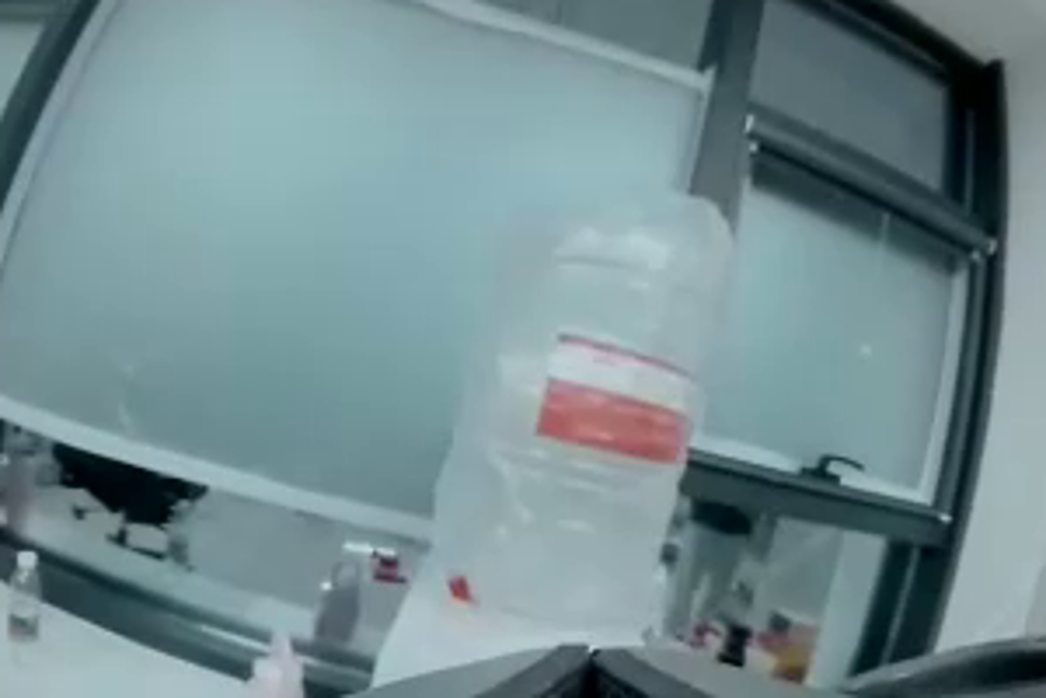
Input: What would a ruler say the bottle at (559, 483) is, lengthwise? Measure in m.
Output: 0.418 m.
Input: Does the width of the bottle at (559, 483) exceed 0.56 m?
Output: No.
